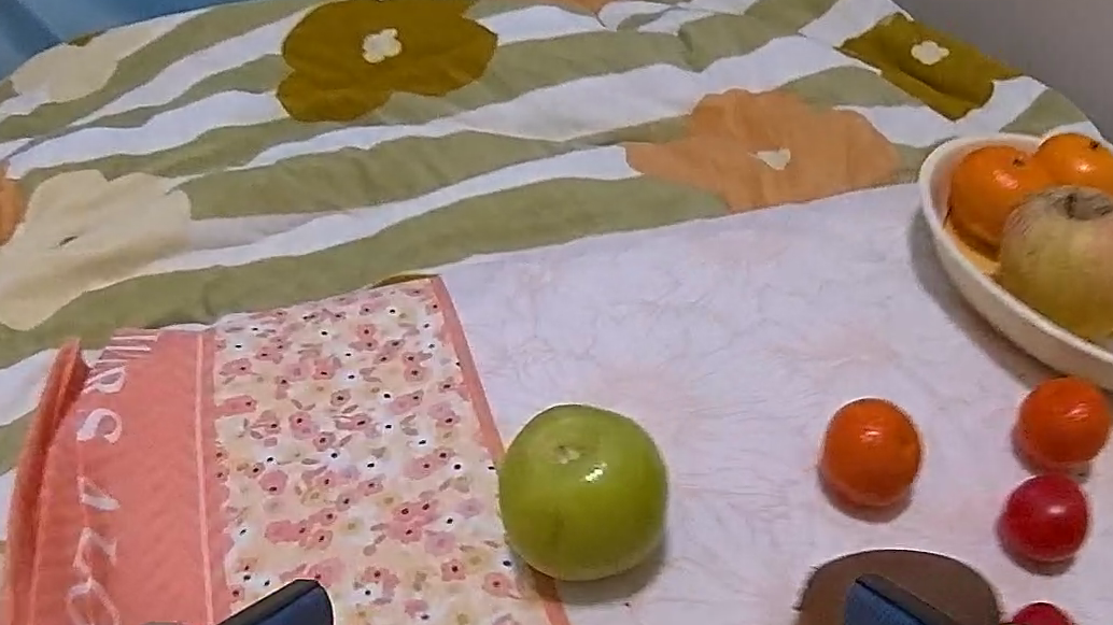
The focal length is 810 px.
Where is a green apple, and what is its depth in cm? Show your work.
Location: (585, 491)
Opposite edges: (583, 405), (583, 583)
Size in the image = 583 - 405 = 178 px
Real size ~ 5.4 cm
Distance = focal length * real size / size in the image = 810 * 5.4 / 178 = 24.6 cm
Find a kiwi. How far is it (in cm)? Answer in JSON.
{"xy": [939, 577], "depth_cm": 21.8}
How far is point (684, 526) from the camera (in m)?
0.272
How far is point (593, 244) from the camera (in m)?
0.383
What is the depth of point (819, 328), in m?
0.338
